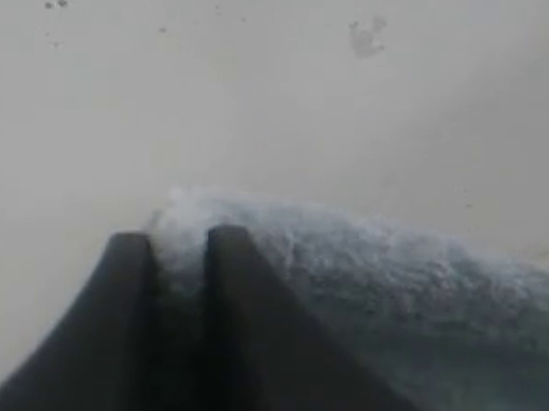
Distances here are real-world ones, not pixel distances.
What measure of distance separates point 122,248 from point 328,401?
3.9 centimetres

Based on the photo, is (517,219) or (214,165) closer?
(214,165)

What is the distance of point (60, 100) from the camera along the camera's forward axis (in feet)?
2.01

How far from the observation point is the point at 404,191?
73.3 cm

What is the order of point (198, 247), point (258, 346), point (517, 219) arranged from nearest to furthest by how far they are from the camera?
point (258, 346) → point (198, 247) → point (517, 219)

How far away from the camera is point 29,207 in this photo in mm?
641

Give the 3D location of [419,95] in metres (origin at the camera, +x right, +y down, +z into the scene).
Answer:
(0.111, -0.086, 0.698)

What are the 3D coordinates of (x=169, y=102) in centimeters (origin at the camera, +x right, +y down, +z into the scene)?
(-7.6, -7.4, 63.8)

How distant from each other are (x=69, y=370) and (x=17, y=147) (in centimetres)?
56.3

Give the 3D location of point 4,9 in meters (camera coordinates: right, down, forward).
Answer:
(-0.180, -0.130, 0.573)

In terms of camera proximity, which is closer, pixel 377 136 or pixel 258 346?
pixel 258 346

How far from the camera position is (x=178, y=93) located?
25.10 inches

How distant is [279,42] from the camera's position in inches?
25.35

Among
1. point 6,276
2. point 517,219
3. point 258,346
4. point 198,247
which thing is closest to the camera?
point 258,346

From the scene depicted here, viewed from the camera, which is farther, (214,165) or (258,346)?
(214,165)

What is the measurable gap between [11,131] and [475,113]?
359 mm

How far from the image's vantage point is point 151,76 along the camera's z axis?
62.6 centimetres

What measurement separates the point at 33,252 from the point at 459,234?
34.7 cm

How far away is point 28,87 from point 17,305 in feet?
0.57

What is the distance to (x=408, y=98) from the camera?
0.70m

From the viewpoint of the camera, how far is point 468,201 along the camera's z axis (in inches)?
29.74

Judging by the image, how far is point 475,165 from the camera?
2.436ft

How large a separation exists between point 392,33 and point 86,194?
0.26m
